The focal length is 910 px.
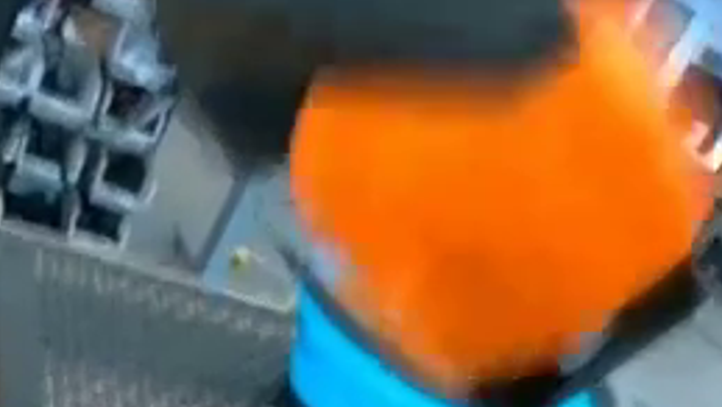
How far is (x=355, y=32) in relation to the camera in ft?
0.30

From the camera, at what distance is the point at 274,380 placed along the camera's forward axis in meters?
0.48

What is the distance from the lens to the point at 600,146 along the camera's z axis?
0.286 feet

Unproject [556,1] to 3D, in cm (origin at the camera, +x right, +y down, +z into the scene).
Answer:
(1.7, -1.7, 8.2)

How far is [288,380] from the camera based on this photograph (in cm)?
48.8

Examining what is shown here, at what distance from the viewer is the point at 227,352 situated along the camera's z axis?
0.48m

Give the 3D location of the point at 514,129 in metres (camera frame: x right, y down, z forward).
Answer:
(0.015, -0.007, 0.090)

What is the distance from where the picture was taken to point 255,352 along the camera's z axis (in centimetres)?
49.9

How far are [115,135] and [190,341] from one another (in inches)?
72.48

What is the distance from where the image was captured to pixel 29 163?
2.20 m

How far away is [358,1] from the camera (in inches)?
3.66

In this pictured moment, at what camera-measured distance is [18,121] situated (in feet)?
7.10

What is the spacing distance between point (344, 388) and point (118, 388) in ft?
0.35

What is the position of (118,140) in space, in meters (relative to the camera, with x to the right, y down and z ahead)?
(-0.600, -0.150, 2.238)
